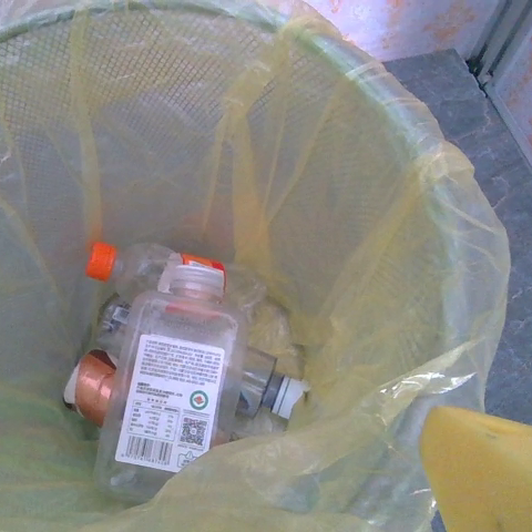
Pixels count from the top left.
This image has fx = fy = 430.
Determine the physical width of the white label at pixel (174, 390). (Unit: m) 0.057 metres
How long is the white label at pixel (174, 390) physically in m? 0.083 metres
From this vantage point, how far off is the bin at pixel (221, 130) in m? 0.255 metres
